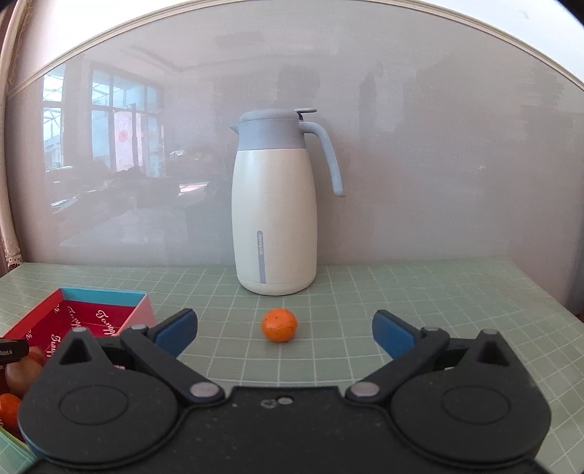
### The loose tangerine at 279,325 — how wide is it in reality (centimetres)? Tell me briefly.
roughly 4.1 centimetres

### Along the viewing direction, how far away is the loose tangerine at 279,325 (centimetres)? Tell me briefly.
About 29.0 centimetres from the camera.

